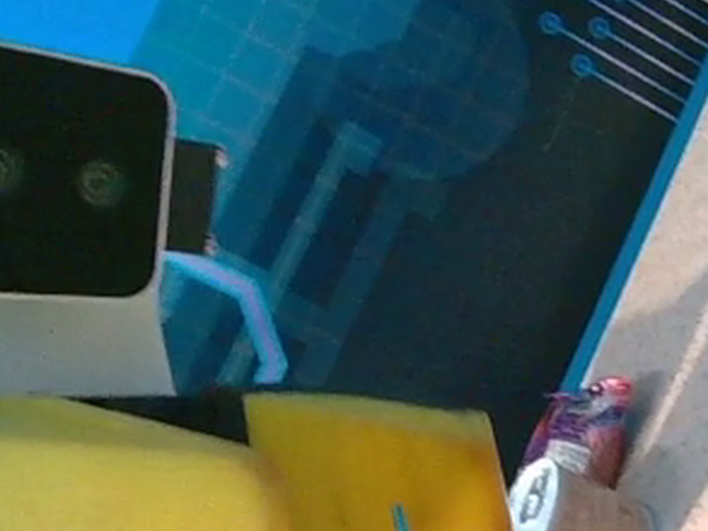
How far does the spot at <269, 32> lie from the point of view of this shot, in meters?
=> The spot at <269, 32> sits about 0.760 m away.
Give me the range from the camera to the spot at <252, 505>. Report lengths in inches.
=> About 3.5 in from the camera.
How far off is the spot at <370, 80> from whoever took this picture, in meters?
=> I'd estimate 0.766 m.
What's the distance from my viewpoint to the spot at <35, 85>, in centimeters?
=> Estimated at 16.7 cm.
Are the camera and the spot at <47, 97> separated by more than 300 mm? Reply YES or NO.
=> NO.
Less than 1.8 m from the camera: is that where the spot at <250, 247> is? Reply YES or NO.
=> YES.
